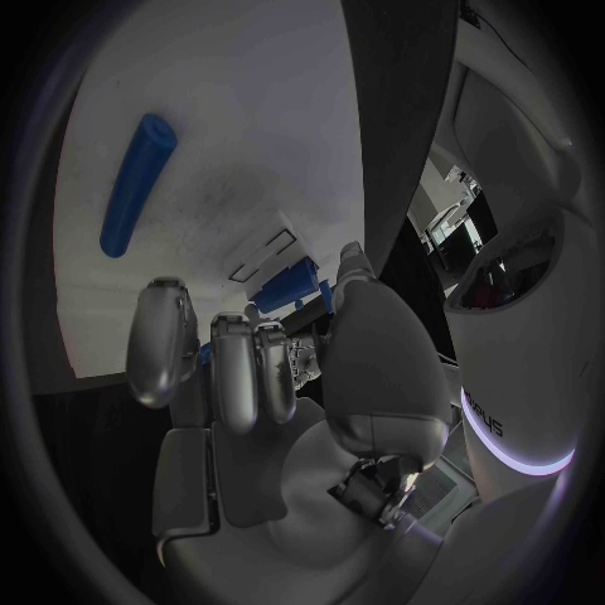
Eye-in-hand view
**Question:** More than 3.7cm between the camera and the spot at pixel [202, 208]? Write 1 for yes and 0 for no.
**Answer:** 1

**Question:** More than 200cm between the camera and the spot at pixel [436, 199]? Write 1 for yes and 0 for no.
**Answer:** 0

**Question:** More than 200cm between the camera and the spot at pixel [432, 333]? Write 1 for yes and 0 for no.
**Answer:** 0

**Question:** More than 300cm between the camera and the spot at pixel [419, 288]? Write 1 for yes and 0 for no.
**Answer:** 0

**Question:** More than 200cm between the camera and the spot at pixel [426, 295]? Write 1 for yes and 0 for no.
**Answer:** 0

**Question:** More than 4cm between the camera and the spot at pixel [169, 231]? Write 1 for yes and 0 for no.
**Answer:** 1

